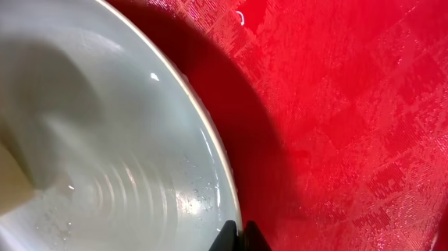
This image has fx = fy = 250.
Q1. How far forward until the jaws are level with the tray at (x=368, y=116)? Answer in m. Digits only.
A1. 0.008

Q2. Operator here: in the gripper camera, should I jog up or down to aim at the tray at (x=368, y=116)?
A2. up

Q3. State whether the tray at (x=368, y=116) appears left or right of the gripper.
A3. right

